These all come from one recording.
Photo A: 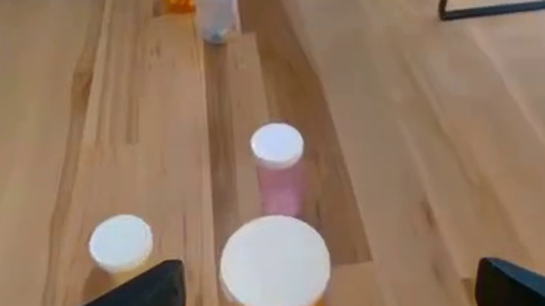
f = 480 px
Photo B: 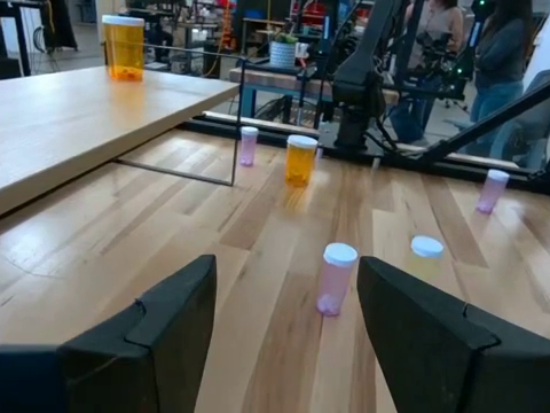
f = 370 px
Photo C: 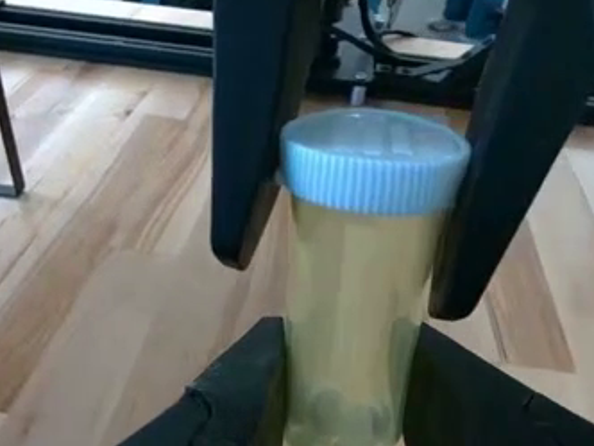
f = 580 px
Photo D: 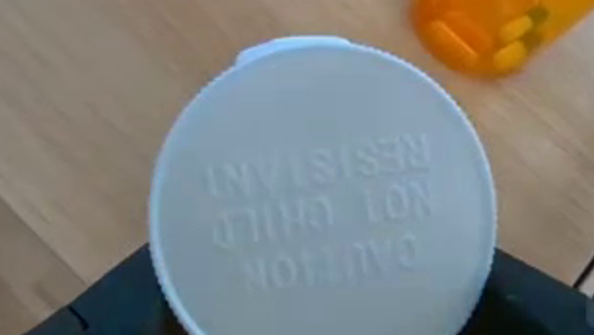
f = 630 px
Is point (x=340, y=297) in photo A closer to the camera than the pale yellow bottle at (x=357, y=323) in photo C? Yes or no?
No
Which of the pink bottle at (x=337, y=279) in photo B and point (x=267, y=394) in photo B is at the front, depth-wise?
Point (x=267, y=394) in photo B
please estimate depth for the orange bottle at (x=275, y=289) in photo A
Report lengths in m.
0.181m
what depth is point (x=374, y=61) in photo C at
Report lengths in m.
0.552m
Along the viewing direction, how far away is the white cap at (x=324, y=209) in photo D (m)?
0.080m
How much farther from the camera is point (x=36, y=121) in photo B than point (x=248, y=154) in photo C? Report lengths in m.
0.166m
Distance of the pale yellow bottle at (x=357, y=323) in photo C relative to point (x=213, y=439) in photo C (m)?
0.029m
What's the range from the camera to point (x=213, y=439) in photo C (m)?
0.061m
